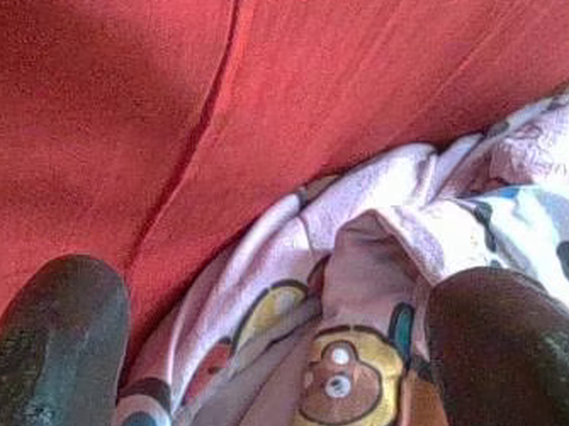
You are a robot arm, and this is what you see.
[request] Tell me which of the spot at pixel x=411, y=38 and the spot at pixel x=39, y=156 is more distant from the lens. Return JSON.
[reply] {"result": "spot at pixel x=411, y=38"}
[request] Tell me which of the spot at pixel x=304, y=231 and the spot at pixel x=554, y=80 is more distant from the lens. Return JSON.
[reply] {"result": "spot at pixel x=554, y=80"}
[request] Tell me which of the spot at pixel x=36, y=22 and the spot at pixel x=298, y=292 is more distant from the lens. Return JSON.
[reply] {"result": "spot at pixel x=298, y=292"}
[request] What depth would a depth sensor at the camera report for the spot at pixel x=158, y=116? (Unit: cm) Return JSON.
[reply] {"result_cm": 18.8}
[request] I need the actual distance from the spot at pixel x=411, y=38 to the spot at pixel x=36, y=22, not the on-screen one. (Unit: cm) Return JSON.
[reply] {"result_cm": 21.3}
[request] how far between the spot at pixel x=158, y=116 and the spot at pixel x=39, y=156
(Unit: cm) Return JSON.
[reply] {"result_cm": 3.5}
